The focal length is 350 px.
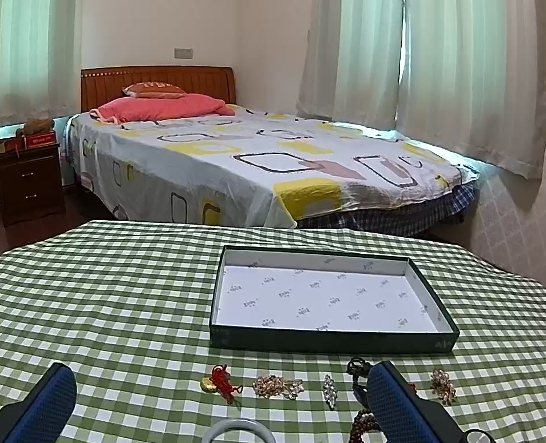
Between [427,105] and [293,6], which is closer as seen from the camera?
[427,105]

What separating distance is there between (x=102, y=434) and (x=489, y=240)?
2.00m

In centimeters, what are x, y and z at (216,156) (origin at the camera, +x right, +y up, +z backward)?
(-16.4, 19.5, -103.6)

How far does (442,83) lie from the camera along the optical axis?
5.436ft

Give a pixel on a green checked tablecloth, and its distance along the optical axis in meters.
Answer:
(119, 322), 0.416 meters

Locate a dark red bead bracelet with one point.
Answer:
(371,442)

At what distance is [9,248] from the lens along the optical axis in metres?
1.53

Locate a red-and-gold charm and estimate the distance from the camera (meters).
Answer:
(220, 385), 0.333 meters

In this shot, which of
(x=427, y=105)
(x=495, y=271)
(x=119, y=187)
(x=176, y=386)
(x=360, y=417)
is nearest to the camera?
(x=360, y=417)

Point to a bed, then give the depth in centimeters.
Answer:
(251, 162), 100.6 centimeters

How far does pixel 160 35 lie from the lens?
2.49 meters

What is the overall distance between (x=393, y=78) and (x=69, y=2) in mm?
2151

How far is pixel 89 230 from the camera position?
70.1cm

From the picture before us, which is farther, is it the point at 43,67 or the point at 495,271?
the point at 43,67

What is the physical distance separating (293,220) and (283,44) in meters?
2.20

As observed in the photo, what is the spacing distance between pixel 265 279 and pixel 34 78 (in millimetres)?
2316

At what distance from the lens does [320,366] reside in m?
0.39

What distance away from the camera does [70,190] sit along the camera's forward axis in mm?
2263

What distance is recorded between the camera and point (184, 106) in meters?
2.26

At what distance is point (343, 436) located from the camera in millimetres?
293

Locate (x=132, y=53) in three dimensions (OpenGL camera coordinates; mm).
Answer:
(-1033, 1354, -2383)

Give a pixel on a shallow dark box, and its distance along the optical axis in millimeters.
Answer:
[331,343], 400 millimeters

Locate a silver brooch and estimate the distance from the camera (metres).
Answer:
[329,389], 0.345 metres
